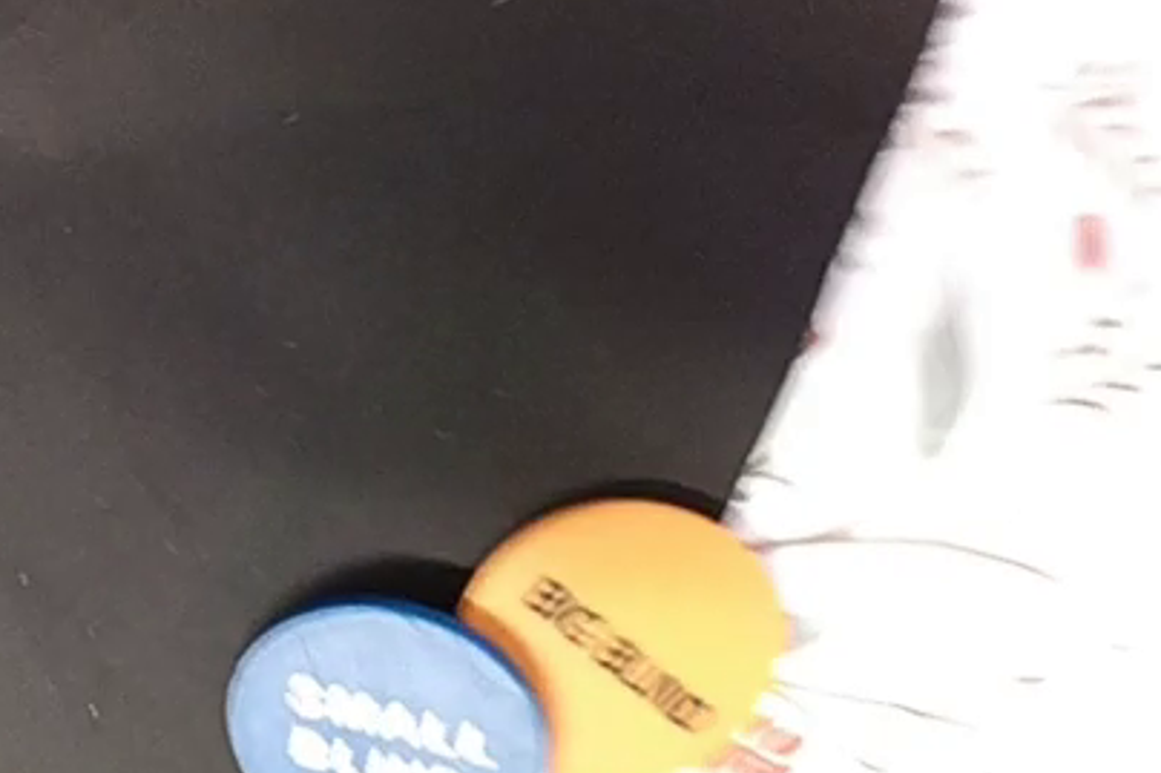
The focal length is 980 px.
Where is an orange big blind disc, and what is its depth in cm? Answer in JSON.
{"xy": [642, 619], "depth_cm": 13.5}
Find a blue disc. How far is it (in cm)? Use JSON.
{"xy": [386, 734], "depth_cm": 13.5}
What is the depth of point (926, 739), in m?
0.148
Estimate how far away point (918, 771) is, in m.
0.150
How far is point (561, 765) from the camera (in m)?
0.140
